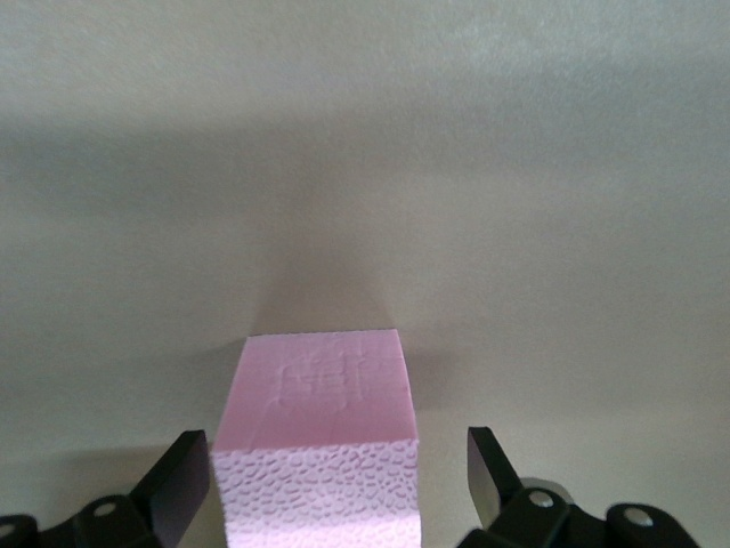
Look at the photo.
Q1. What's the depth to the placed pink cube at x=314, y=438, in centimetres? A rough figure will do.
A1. 12 centimetres.

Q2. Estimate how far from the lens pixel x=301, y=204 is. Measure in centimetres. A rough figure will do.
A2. 16 centimetres.

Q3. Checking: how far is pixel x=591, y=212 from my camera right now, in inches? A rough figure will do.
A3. 6 inches.

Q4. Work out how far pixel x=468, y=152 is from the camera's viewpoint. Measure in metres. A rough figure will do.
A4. 0.15 metres.

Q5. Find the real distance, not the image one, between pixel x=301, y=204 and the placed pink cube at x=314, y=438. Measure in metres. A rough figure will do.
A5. 0.08 metres.

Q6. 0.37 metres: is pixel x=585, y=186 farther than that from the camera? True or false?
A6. False.

